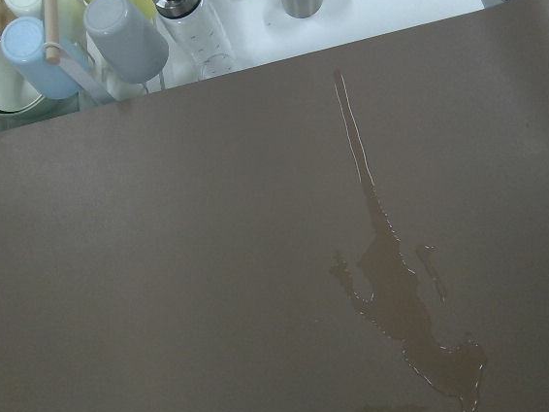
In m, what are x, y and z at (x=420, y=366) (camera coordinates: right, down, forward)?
(0.130, 0.143, 0.401)

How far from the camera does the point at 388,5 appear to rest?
601 mm

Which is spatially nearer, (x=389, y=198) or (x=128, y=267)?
(x=389, y=198)

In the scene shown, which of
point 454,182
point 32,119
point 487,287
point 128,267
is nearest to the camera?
point 487,287

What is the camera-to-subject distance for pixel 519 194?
0.421m

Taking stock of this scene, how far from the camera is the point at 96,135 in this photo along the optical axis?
20.15 inches

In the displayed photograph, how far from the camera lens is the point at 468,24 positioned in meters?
0.467

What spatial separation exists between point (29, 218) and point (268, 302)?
288 millimetres

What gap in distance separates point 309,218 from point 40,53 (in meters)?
0.337

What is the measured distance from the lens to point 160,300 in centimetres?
45.6

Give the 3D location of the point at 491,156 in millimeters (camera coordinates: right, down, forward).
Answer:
(207, -47, 433)

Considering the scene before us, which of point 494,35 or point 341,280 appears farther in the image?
point 494,35

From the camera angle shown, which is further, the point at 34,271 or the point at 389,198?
the point at 34,271

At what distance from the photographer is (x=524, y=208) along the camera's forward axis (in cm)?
41.8

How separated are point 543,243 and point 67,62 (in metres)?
0.512

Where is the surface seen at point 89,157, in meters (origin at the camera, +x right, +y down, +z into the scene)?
(-0.208, -0.054, 0.507)

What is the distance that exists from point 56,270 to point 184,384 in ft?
0.612

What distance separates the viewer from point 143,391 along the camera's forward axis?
0.437 m

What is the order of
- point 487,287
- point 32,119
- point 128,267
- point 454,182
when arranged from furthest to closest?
point 32,119 > point 128,267 > point 454,182 > point 487,287

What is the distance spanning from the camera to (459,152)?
1.442ft

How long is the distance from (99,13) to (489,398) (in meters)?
0.530

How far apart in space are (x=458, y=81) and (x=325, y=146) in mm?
147

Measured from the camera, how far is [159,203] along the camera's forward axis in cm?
48.0
